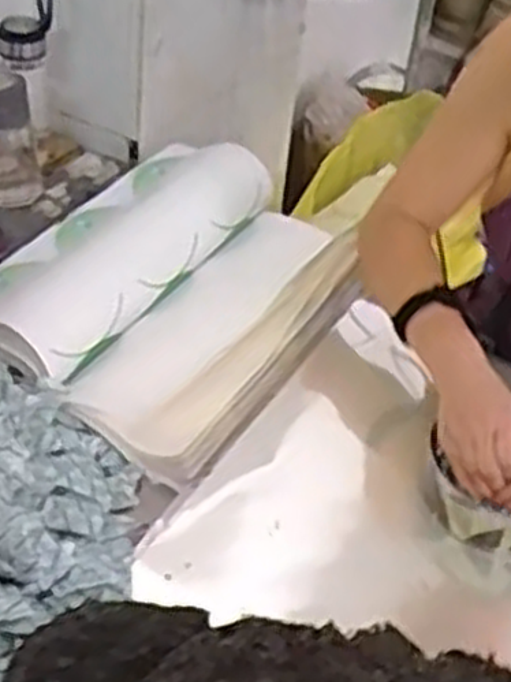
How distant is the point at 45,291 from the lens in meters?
1.105

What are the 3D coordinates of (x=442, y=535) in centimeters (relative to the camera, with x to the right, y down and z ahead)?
(17.7, 18.5, 99.5)

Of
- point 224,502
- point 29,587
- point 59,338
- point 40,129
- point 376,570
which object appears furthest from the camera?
point 40,129

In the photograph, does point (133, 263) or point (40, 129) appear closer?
point (133, 263)

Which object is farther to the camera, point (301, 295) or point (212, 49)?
point (212, 49)

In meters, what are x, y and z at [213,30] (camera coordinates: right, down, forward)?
(-0.058, -0.422, 1.417)

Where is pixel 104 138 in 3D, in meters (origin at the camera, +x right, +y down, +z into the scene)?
(-0.200, -0.267, 1.360)

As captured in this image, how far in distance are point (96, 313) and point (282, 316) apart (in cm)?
20.6

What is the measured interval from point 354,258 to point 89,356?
1.128 ft

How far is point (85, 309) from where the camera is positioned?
1099 millimetres

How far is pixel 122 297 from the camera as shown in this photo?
1117 millimetres

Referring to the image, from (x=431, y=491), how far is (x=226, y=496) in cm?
20.3

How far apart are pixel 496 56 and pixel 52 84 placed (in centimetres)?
56.5

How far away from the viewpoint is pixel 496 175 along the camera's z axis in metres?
1.082

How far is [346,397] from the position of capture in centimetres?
117.7

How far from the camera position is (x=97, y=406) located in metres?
1.031

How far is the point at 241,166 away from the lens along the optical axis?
4.300 feet

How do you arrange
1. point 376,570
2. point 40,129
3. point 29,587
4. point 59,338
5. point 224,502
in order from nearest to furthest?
point 29,587 < point 224,502 < point 59,338 < point 376,570 < point 40,129

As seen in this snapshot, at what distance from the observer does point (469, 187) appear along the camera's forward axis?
3.689 ft

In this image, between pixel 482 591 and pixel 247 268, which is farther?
pixel 247 268

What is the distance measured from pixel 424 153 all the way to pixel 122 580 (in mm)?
542

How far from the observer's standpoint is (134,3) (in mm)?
1261

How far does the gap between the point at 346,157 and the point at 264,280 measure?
2.069 feet
